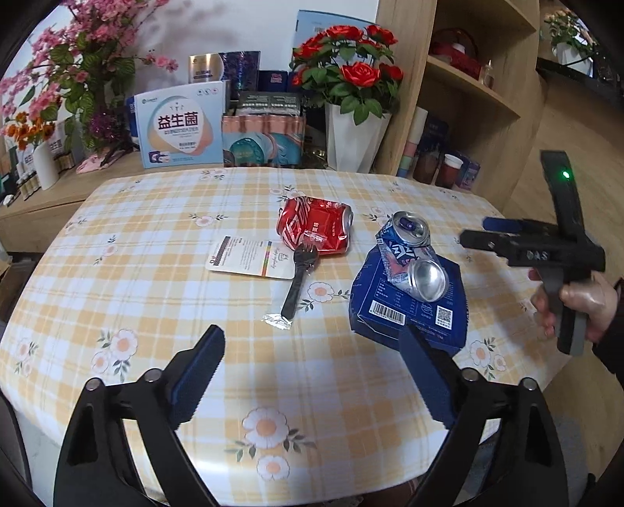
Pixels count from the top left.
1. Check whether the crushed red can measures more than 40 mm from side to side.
Yes
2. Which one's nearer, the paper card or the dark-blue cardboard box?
The dark-blue cardboard box
